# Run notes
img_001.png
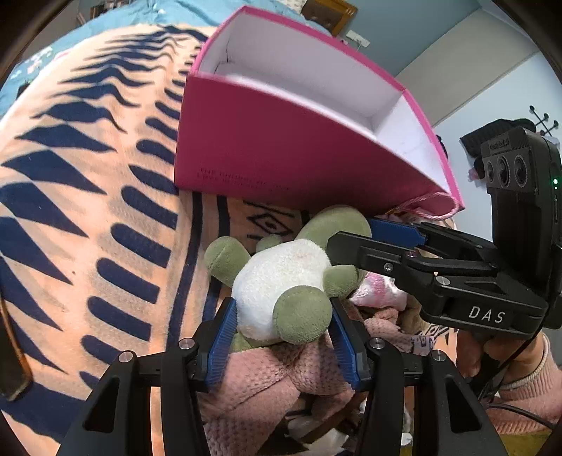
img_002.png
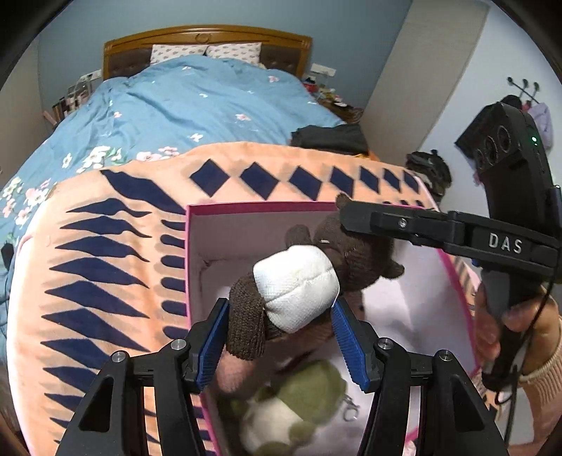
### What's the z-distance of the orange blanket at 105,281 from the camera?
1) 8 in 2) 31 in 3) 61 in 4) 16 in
1)

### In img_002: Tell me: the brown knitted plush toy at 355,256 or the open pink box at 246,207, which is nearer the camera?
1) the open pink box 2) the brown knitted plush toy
2)

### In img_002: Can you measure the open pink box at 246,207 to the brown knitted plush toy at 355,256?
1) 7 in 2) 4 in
2)

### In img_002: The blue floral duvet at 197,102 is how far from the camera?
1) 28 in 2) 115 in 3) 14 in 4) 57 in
1)

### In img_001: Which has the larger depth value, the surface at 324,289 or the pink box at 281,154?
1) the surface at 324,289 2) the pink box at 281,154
2)

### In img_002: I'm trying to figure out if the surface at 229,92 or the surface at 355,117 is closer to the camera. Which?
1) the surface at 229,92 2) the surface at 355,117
1)

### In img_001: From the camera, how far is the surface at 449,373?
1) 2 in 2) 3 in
1)

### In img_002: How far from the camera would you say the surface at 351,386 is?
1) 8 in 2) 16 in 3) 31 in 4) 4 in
1)

